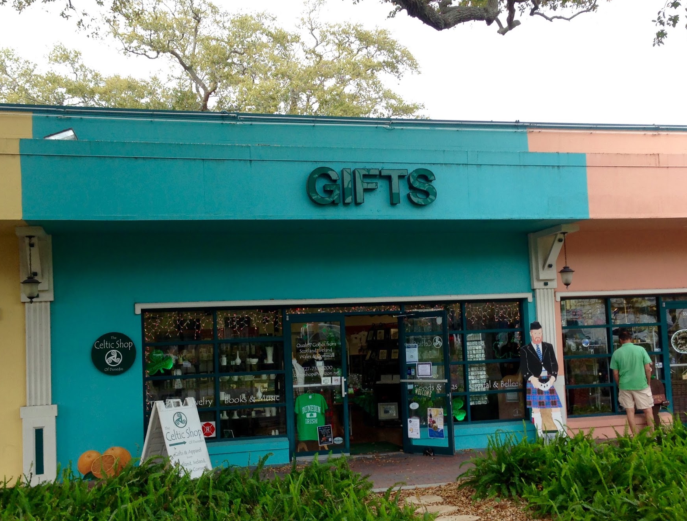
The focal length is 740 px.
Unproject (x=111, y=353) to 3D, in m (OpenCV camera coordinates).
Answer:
(-3.17, 1.27, 10.11)

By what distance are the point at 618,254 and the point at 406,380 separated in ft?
13.6

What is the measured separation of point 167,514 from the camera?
20.4 ft

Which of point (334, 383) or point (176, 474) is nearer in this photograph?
point (176, 474)

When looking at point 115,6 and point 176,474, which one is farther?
point 115,6

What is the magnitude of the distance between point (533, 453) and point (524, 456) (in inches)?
4.1

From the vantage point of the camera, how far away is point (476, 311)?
38.7ft

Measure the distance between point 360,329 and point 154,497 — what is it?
7592 mm

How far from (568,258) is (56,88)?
891 inches

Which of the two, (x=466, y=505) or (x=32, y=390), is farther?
(x=32, y=390)

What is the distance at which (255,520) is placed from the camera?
19.5 ft

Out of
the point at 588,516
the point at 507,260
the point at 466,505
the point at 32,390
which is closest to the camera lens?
the point at 588,516

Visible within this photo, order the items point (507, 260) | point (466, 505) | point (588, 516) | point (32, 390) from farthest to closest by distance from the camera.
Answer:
point (507, 260) → point (32, 390) → point (466, 505) → point (588, 516)

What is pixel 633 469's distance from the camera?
695cm

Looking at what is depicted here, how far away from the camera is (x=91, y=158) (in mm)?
8983

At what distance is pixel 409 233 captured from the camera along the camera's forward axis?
1138 centimetres

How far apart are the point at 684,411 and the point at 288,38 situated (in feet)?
67.9

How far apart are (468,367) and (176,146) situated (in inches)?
221

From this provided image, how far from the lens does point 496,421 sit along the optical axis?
11608 mm

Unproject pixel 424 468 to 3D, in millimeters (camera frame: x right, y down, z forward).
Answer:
(1080, 2790, 9970)

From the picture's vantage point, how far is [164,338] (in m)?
10.6

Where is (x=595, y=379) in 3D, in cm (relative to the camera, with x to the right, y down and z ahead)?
(411, 194, 1221)

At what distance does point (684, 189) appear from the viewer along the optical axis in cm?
1105
